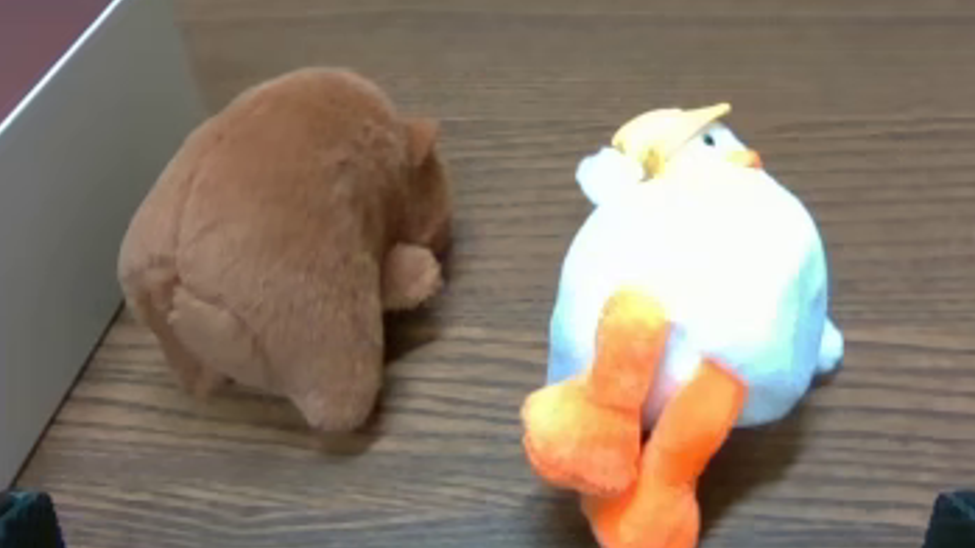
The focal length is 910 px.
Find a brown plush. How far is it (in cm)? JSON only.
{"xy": [291, 222], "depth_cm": 25.3}
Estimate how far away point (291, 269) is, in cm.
25.2
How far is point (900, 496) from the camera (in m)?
0.26
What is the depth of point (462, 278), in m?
0.33
